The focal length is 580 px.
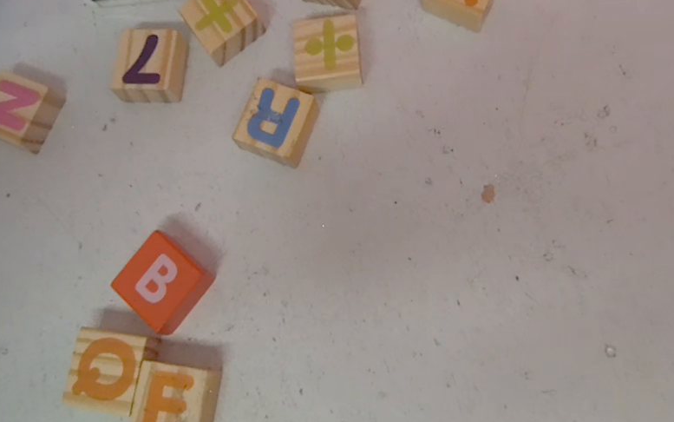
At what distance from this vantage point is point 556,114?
26.1 cm

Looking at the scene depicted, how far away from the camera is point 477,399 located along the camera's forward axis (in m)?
0.239

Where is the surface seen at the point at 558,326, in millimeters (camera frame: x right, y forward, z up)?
(93, 240, -45)

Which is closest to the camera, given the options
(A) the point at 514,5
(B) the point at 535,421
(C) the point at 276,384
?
(B) the point at 535,421

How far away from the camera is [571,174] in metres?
0.253

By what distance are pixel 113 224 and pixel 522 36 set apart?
0.212 meters

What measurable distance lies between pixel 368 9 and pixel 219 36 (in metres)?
0.074

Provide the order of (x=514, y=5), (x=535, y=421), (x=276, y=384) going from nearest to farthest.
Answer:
(x=535, y=421) < (x=276, y=384) < (x=514, y=5)

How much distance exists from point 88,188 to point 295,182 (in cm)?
10.0

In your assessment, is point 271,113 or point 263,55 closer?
point 271,113

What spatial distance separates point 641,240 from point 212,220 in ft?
0.627

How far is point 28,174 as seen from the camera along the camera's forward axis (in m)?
0.296

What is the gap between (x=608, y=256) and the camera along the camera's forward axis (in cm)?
24.3

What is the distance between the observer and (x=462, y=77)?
0.893ft

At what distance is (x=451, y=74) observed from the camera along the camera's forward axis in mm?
274

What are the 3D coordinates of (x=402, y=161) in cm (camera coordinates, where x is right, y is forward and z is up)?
(3.1, 26.7, 2.2)

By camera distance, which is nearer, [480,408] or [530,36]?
[480,408]

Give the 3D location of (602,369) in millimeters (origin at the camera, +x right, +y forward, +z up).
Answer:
(108, 234, -60)

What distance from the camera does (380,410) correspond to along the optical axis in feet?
0.803

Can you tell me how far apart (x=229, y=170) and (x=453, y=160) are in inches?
4.14

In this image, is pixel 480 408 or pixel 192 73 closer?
pixel 480 408

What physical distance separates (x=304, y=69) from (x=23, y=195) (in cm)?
14.7

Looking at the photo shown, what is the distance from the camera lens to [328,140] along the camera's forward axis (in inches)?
10.85
